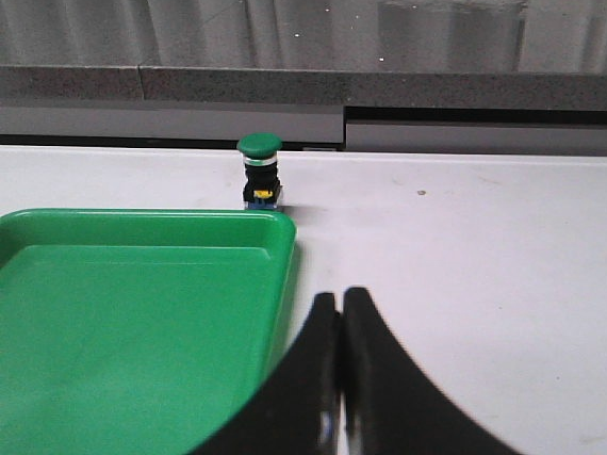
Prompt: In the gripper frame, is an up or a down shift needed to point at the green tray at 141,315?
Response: down

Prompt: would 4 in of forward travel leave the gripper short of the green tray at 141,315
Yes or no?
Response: yes

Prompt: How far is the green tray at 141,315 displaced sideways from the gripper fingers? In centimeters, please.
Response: left 14.2 cm

